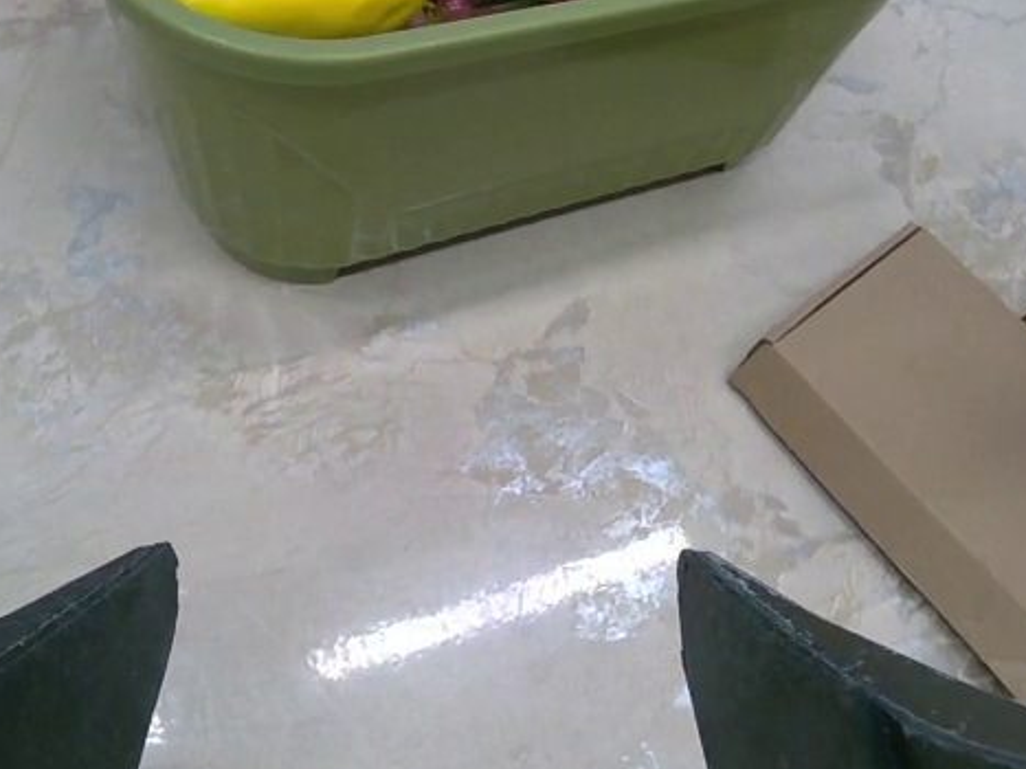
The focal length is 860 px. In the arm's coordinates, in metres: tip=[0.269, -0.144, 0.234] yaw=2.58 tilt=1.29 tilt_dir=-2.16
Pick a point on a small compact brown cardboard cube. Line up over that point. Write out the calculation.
Small compact brown cardboard cube: at (967, 449)
Spot straight below the gripper: (371, 719)
Gap right in the picture ≈ 0.275 m
Gap up in the picture ≈ 0.122 m
Picture right, in the arm's axes = (cos(yaw), sin(yaw)) = (cos(2.58), sin(2.58)) = (-0.846, 0.533)
Picture up, in the arm's axes = (-sin(yaw), cos(yaw)) = (-0.533, -0.846)
Move = gap right × picture right + gap up × picture up = 0.275 × (-0.846, 0.533) + 0.122 × (-0.533, -0.846) = (-0.298, 0.043) m
Target = tip + move = (0.269, -0.144) + (-0.298, 0.043) = (-0.029, -0.101) m
Length of the move = √((-0.298)² + 0.043²) = 0.301 m
Lined up to begin with (within 0.02 m)? 0.301 ≥ 0.02, so no
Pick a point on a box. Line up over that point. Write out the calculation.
Box: at (321, 154)
Spot straight below the gripper: (371, 719)
Gap right in the picture ≈ -0.033 m
Gap up in the picture ≈ 0.184 m
Picture right, in the arm's axes = (cos(yaw), sin(yaw)) = (cos(2.58), sin(2.58)) = (-0.846, 0.533)
Picture up, in the arm's axes = (-sin(yaw), cos(yaw)) = (-0.533, -0.846)
Move = gap right × picture right + gap up × picture up = -0.033 × (-0.846, 0.533) + 0.184 × (-0.533, -0.846) = (-0.070, -0.173) m
Target = tip + move = (0.269, -0.144) + (-0.070, -0.173) = (0.199, -0.317) m
Length of the move = √((-0.070)² + (-0.173)²) = 0.187 m
Lined up to begin with (within 0.02 m)? 0.187 ≥ 0.02, so no
